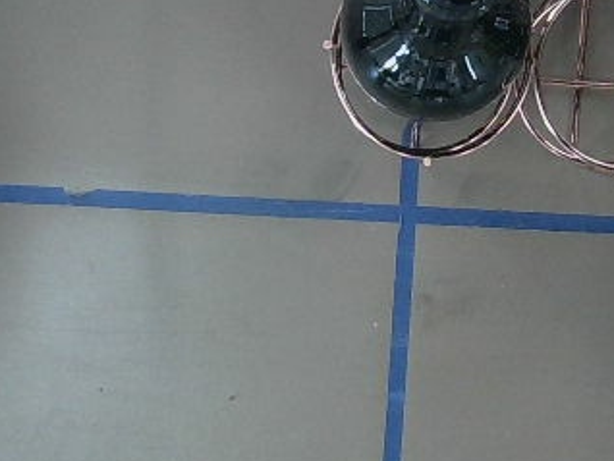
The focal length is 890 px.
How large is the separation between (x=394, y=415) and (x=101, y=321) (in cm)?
17.3

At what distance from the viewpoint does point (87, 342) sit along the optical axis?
52.0 centimetres

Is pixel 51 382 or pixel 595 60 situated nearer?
pixel 595 60

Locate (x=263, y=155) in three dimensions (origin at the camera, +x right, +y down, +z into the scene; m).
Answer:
(-0.024, -0.042, 0.497)

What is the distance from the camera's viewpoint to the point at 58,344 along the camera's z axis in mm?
521

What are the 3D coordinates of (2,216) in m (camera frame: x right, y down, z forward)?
(-0.167, -0.008, 0.515)

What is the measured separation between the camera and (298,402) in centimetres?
51.2

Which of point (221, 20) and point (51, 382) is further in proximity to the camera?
point (51, 382)

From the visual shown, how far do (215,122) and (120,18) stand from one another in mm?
75

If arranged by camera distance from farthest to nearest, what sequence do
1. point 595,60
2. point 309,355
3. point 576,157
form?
point 309,355, point 595,60, point 576,157

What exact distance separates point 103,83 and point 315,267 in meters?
0.15

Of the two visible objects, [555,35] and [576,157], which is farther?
[555,35]

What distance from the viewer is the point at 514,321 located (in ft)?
1.62

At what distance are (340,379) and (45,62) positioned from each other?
0.24 meters

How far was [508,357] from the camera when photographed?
497 millimetres

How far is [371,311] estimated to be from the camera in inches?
19.76

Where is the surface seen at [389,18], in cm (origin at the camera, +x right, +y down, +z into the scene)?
(2.9, -7.5, 31.0)

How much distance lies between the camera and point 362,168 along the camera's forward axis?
1.616 feet

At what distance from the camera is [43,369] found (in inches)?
20.63

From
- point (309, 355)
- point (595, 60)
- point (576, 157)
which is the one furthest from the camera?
point (309, 355)

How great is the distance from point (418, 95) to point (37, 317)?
29.1 centimetres

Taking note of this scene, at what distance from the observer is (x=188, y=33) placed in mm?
493

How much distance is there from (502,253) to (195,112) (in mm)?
187
